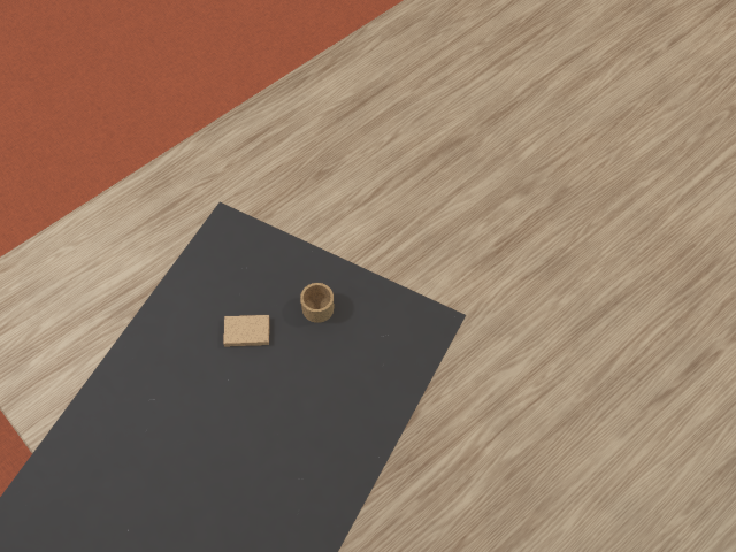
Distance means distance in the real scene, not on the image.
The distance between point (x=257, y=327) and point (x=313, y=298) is 8.0 cm.
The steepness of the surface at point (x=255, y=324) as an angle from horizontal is 0°.
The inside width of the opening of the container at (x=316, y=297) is 3.4 cm.
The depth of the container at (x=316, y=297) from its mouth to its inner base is 2.6 cm.
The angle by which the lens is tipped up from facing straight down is 30°.
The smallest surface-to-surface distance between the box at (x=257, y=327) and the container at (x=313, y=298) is 4.1 cm.
